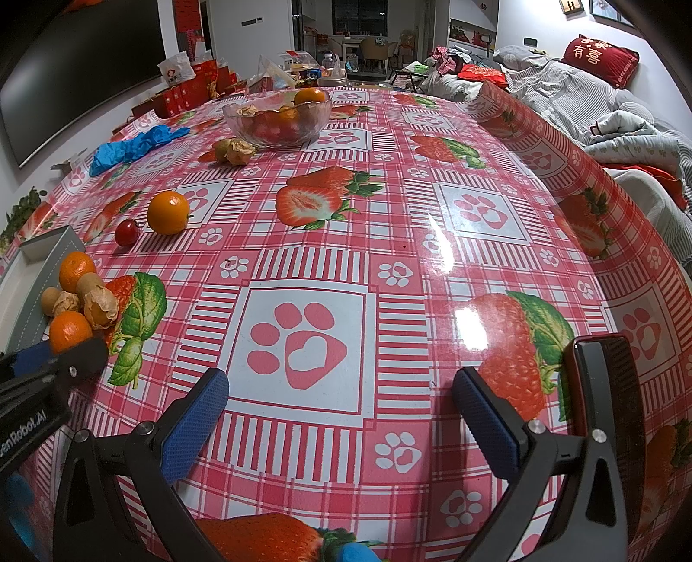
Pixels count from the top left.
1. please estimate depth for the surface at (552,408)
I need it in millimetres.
Approx. 97mm.
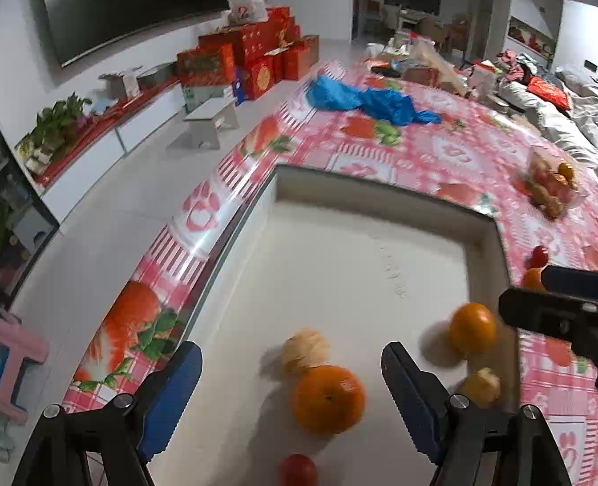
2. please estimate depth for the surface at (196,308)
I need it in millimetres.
Approx. 152mm.
